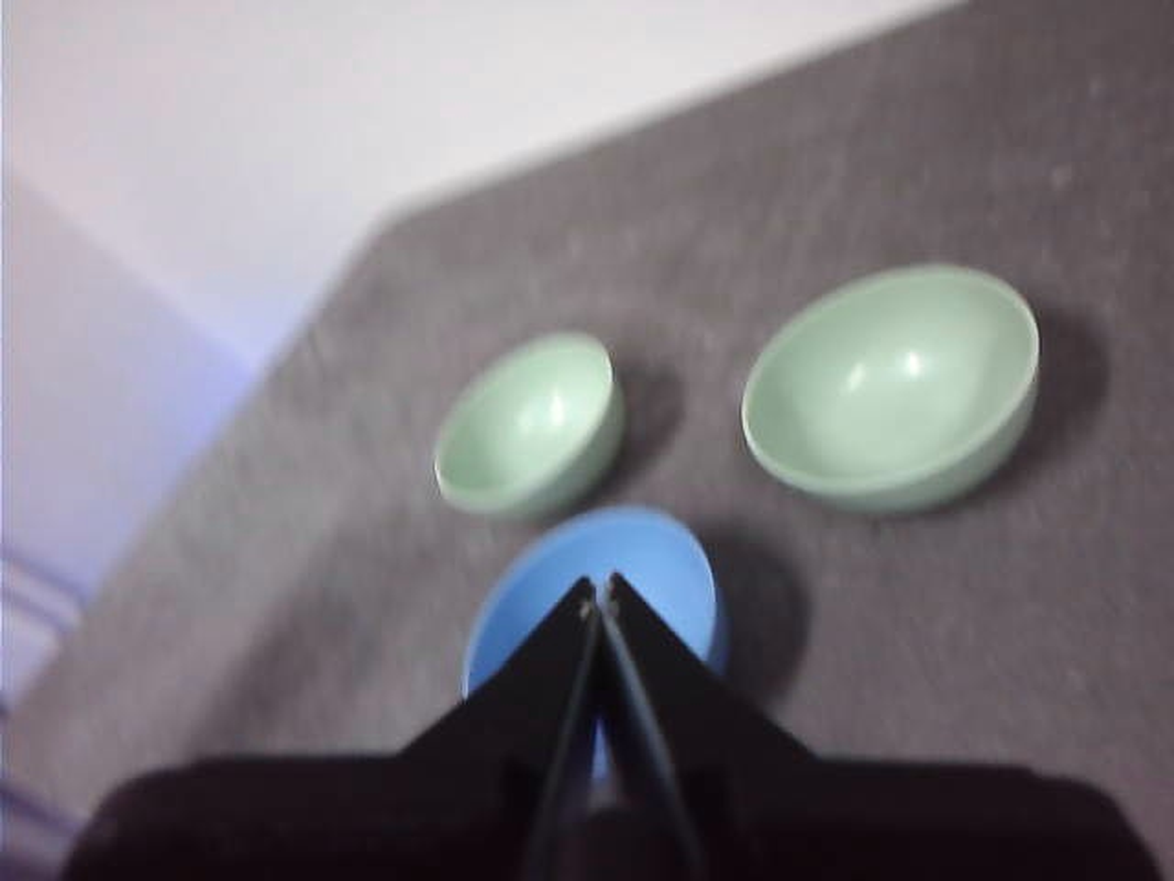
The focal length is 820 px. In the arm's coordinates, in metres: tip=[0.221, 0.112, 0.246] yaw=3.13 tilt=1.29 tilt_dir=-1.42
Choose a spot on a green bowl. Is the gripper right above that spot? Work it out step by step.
Green bowl: pixel (890, 395)
Going straight down, the gripper lands: below the picture
Error right in the picture ~ 0.060 m
Error up in the picture ~ 0.272 m
Picture right, in the arm's axes = (cos(yaw), sin(yaw)) = (cos(3.13), sin(3.13)) = (-1.000, 0.012)
Picture up, in the arm's axes = (-sin(yaw), cos(yaw)) = (-0.012, -1.000)
Move = error right * picture right + error up * picture up = 0.060 * (-1.000, 0.012) + 0.272 * (-0.012, -1.000) = (-0.063, -0.271) m
Goal = tip + move = (0.221, 0.112) + (-0.063, -0.271) = (0.158, -0.159) m
Length of the move = sqrt((-0.063)**2 + (-0.271)**2) = 0.278 m
Lined up (within 0.02 m)? 0.278 >= 0.02, so no
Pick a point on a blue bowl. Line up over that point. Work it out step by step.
Blue bowl: pixel (637, 542)
Going straight down, the gripper lands: below the picture
Error right in the picture ~ -0.082 m
Error up in the picture ~ 0.206 m
Picture right, in the arm's axes = (cos(yaw), sin(yaw)) = (cos(3.13), sin(3.13)) = (-1.000, 0.012)
Picture up, in the arm's axes = (-sin(yaw), cos(yaw)) = (-0.012, -1.000)
Move = error right * picture right + error up * picture up = -0.082 * (-1.000, 0.012) + 0.206 * (-0.012, -1.000) = (0.080, -0.207) m
Goal = tip + move = (0.221, 0.112) + (0.080, -0.207) = (0.301, -0.095) m
Length of the move = sqrt(0.080**2 + (-0.207)**2) = 0.222 m
Already lined up (within 0.02 m)? 0.222 >= 0.02, so no
